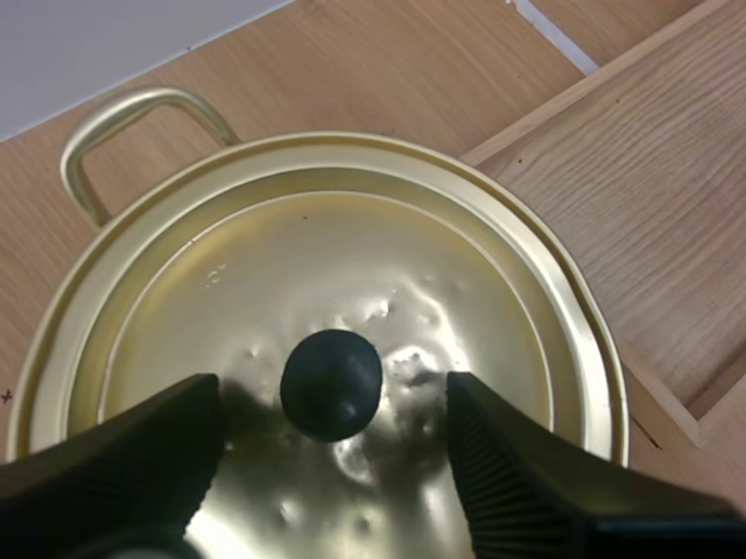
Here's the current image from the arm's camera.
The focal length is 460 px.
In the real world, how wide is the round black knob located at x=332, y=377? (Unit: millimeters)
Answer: roughly 23 millimeters
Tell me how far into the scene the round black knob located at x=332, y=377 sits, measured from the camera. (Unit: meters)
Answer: It's about 0.103 meters away.
